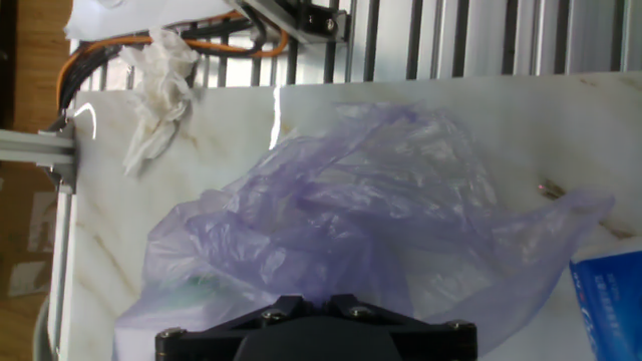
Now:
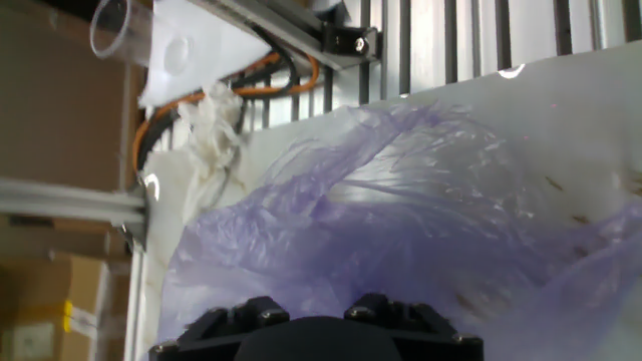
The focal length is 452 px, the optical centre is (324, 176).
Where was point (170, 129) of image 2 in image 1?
[103, 68]
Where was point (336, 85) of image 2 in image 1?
[301, 57]
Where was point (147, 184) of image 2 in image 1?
[78, 124]
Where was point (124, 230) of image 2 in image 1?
[51, 170]
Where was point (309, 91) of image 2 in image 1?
[272, 57]
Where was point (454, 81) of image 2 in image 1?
[416, 75]
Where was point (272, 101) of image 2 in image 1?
[230, 60]
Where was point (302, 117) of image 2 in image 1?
[263, 82]
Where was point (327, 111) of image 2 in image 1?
[291, 81]
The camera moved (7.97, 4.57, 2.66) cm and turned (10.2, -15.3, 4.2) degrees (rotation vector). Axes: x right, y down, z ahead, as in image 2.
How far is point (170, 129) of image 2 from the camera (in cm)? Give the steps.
Same point in image 1: (103, 68)
Lens distortion: small
With the camera's turn undone = (103, 68) rotated by (-10.2, 15.3, -4.2) degrees = (238, 167)
Shift in x = 238 - 170 = 68 px
Pixels from centre = 238 - 324 = -86 px
Depth = (focal length * move right - pixels from centre * move ahead) / shift = (452 * 7.97 - (-86) * 2.66) / 68 = (3602.44 - (-228.76)) / 68 = 3831.2 / 68 = 56.3 cm
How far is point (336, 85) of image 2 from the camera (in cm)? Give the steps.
Same point in image 1: (301, 57)
Lens distortion: small
With the camera's turn undone = (301, 57) rotated by (-10.2, 15.3, -4.2) degrees = (417, 136)
Shift in x = 417 - 336 = 81 px
Pixels from centre = 417 - 324 = 93 px
Depth = (focal length * move right - pixels from centre * move ahead) / shift = (452 * 7.97 - 93 * 2.66) / 81 = (3602.44 - 247.38) / 81 = 3355.06 / 81 = 41.4 cm
